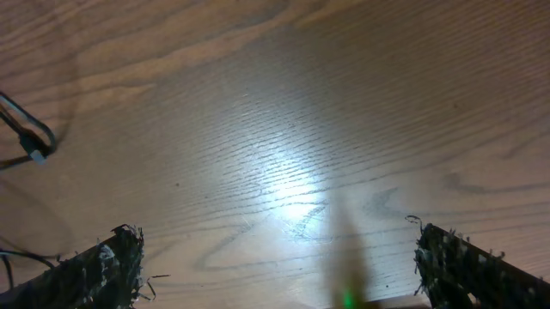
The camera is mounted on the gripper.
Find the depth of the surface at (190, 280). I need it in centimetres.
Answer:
37.3 cm.
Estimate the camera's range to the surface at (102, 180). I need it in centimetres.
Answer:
31.5 cm.
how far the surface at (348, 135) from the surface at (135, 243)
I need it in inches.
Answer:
8.5 in.
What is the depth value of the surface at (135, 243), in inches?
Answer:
3.7 in.
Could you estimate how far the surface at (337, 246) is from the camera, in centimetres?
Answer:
32.6 cm.
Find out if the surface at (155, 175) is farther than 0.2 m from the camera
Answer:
Yes.
